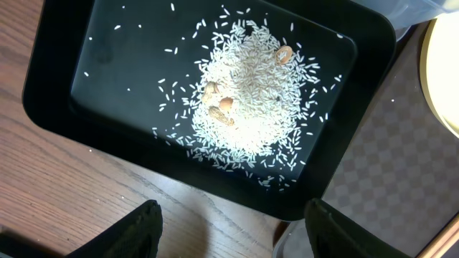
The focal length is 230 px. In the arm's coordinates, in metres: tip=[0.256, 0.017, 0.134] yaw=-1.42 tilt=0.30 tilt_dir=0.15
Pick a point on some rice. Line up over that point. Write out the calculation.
Rice: pixel (250, 107)
Going straight down, the gripper lands at: (230, 141)
Error right in the picture: about 0.019 m
Error up in the picture: about 0.034 m
Picture right, in the arm's axes = (cos(yaw), sin(yaw)) = (cos(-1.42), sin(-1.42)) = (0.150, -0.989)
Picture up, in the arm's axes = (-sin(yaw), cos(yaw)) = (0.989, 0.150)
Move = error right * picture right + error up * picture up = 0.019 * (0.150, -0.989) + 0.034 * (0.989, 0.150) = (0.036, -0.014) m
Target = tip + move = (0.256, 0.017) + (0.036, -0.014) = (0.292, 0.003) m
Distance to move = sqrt(0.036^2 + (-0.014)^2) = 0.039 m
Lined up to begin with (within 0.02 m)? 0.039 >= 0.02, so no
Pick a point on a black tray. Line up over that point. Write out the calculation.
Black tray: pixel (58, 85)
Going straight down, the gripper lands at: (230, 141)
Error right in the picture: about -0.162 m
Error up in the picture: about 0.053 m
Picture right, in the arm's axes = (cos(yaw), sin(yaw)) = (cos(-1.42), sin(-1.42)) = (0.150, -0.989)
Picture up, in the arm's axes = (-sin(yaw), cos(yaw)) = (0.989, 0.150)
Move = error right * picture right + error up * picture up = -0.162 * (0.150, -0.989) + 0.053 * (0.989, 0.150) = (0.028, 0.168) m
Target = tip + move = (0.256, 0.017) + (0.028, 0.168) = (0.284, 0.185) m
Distance to move = sqrt(0.028^2 + 0.168^2) = 0.170 m
Lined up to begin with (within 0.02 m)? 0.170 >= 0.02, so no
